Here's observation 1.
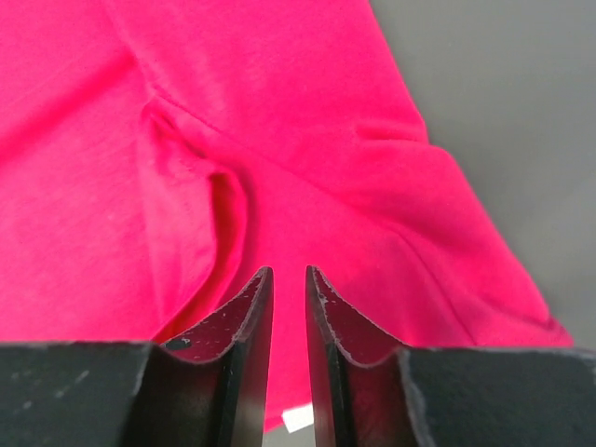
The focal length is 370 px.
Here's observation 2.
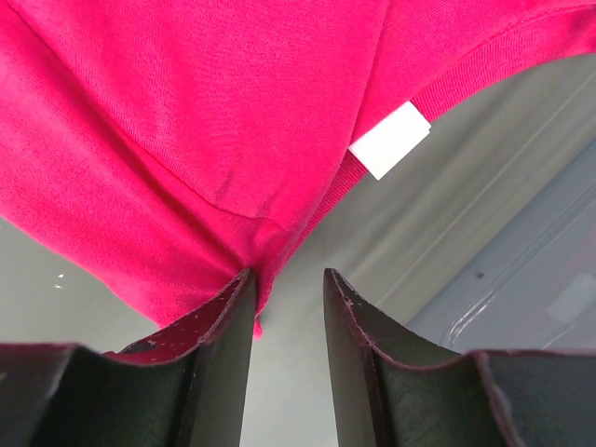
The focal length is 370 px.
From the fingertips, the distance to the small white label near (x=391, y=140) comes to 6.7 centimetres.
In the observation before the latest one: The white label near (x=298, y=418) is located 9.3 centimetres from the end effector's fingertips.
